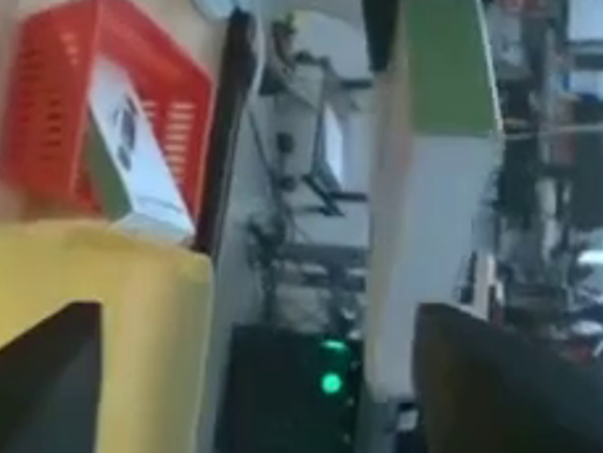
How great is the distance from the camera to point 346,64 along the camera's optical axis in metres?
3.649

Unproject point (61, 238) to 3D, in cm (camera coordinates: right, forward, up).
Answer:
(-11.6, 40.3, -0.6)

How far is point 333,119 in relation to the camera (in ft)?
11.755

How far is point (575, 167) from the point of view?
3327mm

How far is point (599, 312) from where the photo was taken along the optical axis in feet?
11.566

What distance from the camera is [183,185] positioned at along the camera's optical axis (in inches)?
21.04

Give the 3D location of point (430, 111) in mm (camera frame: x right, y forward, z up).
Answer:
(23, 161, 21)

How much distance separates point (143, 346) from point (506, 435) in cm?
48.8

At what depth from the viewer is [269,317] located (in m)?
3.404

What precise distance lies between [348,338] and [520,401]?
3.018 meters

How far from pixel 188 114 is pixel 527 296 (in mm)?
3054

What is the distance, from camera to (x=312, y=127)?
11.547 ft

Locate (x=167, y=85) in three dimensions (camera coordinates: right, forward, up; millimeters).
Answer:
(-87, 540, 90)

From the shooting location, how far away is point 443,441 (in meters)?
0.101

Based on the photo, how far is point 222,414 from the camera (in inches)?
119.27

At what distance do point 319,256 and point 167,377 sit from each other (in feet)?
9.547

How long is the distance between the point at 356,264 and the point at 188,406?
2897 mm

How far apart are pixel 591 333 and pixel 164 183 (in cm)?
327.6
